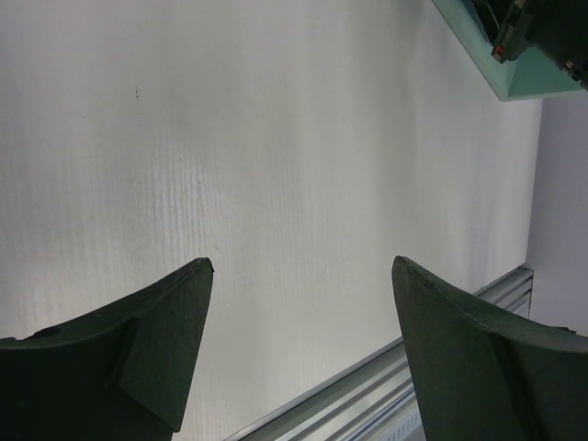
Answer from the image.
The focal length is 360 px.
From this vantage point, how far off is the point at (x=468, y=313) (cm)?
Roughly 8.5 cm.
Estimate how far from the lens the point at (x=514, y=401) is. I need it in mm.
About 62 mm from the camera.
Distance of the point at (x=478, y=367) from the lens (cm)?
Around 7.4 cm.
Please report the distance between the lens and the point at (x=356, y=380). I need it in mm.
I'd say 412 mm.
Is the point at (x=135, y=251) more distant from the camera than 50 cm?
no
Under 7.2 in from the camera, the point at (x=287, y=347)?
no
